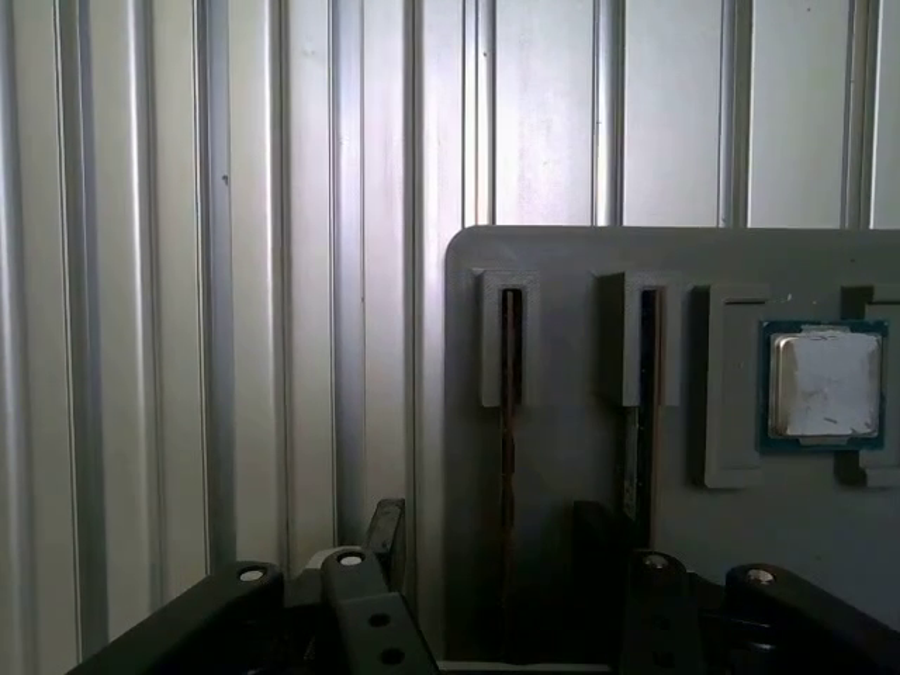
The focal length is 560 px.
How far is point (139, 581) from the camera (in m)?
0.169
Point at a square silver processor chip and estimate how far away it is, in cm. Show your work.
Location: (826, 366)
Opposite edges: (825, 326), (825, 439)
Span in the image = 439 - 326 = 113 px
Real span ≈ 3.2 cm
Distance from the camera = focal length * real span / span in the image = 560 * 3.2 / 113 = 15.9 cm
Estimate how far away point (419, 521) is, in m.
0.170
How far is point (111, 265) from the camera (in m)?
0.164
